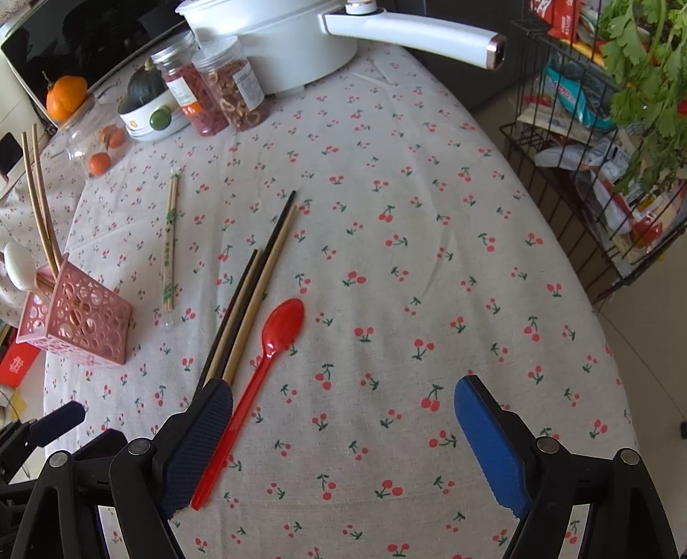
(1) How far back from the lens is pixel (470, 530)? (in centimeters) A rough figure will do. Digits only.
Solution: 15
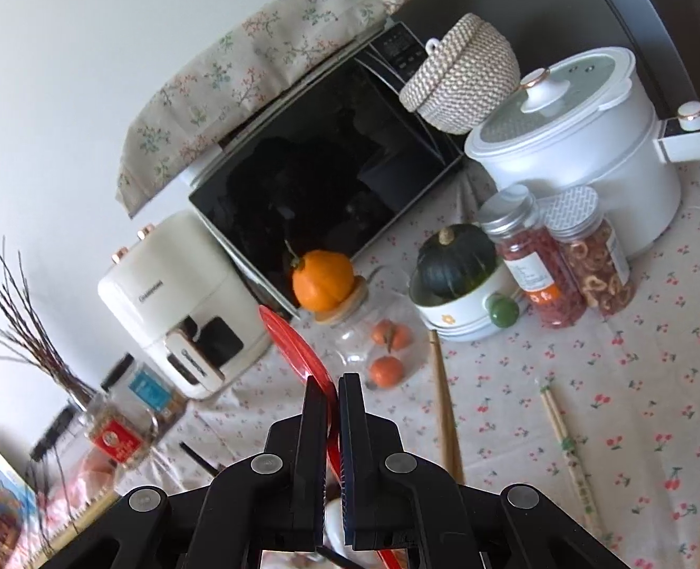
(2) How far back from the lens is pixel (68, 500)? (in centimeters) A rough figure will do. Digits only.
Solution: 64
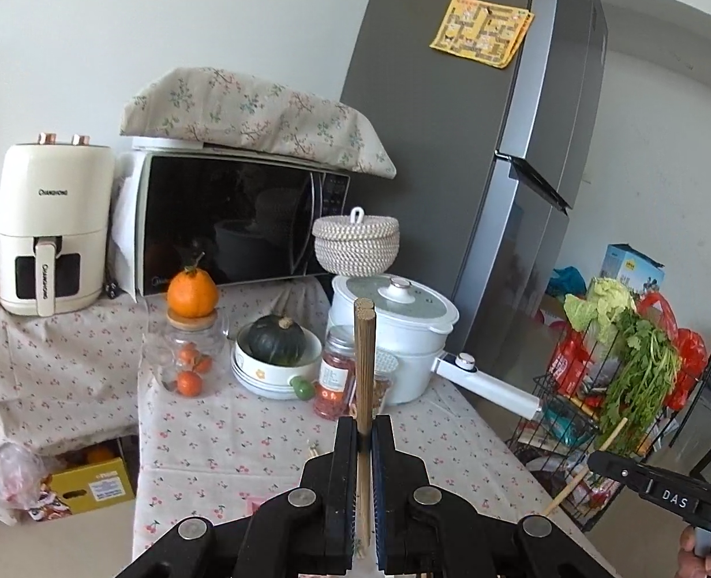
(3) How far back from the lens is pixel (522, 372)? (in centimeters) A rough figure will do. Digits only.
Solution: 163
